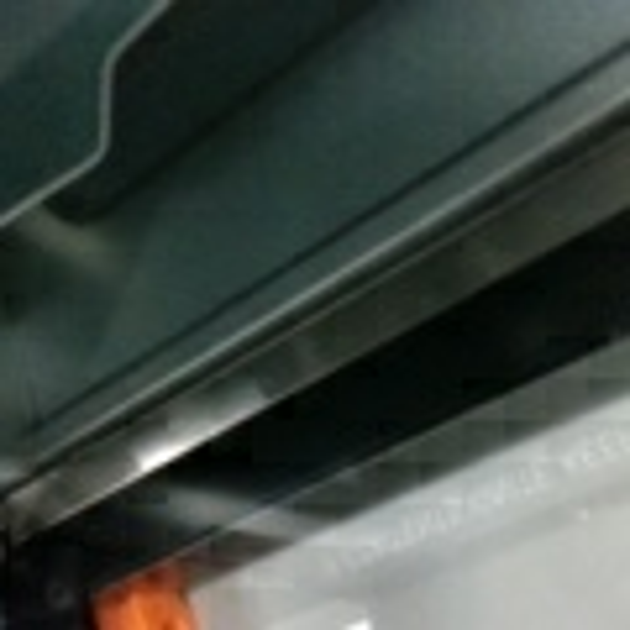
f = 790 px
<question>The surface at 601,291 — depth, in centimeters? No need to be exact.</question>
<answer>About 12 centimeters</answer>
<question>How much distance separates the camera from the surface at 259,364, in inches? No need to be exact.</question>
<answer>About 6 inches</answer>
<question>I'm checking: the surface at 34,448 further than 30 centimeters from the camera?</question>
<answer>No</answer>
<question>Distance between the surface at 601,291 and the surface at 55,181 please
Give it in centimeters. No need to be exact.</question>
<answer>About 8 centimeters</answer>
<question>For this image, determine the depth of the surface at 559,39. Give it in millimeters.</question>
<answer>About 128 millimeters</answer>
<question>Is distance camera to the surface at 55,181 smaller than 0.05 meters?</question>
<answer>No</answer>
